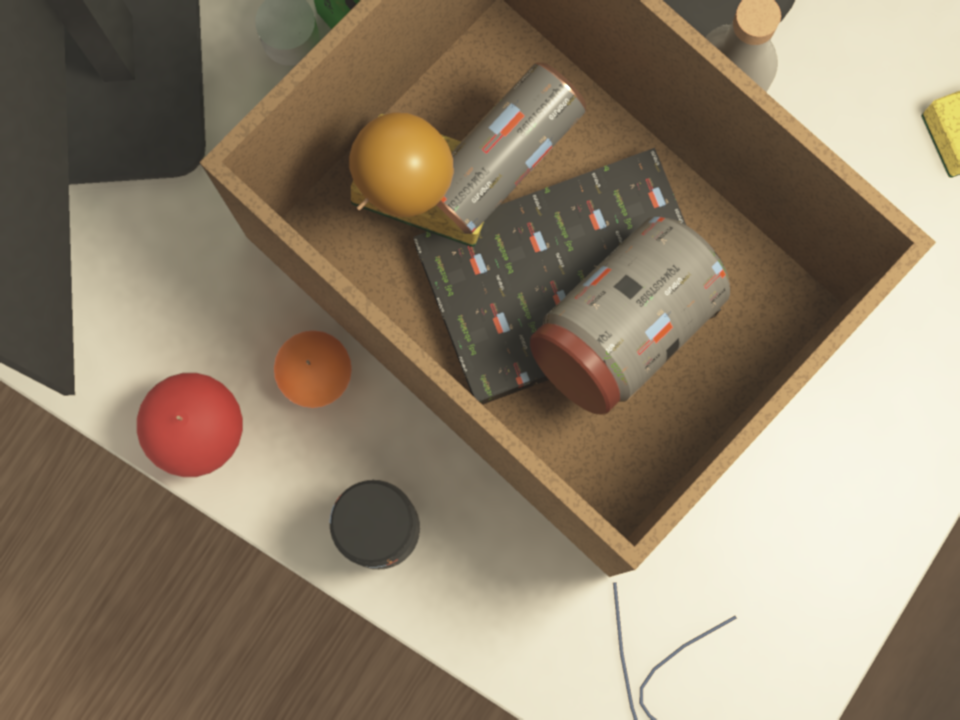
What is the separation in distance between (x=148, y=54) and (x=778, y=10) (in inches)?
20.74

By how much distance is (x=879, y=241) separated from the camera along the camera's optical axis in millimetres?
1126

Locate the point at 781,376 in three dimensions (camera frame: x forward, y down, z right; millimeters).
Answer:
(1202, 12, 226)

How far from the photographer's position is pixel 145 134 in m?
1.310

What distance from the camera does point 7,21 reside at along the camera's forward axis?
1.041m

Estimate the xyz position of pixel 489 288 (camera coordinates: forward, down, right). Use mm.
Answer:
(1263, -56, 7)

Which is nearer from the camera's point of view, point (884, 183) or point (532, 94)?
point (532, 94)

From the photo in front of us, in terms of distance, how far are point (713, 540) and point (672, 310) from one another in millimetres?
208

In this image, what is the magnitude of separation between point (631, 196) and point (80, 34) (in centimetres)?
44.1

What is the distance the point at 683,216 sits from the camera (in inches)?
51.39

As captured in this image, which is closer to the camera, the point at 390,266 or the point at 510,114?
the point at 510,114

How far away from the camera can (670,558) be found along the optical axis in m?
1.265

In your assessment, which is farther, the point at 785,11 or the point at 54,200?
the point at 785,11

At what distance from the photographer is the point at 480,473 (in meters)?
1.276

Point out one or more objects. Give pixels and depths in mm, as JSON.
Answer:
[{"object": "jar", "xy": [630, 314], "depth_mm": 1158}]

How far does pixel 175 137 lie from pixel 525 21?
0.303 meters

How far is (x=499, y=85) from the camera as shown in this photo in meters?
1.323

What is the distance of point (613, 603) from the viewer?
4.134 feet
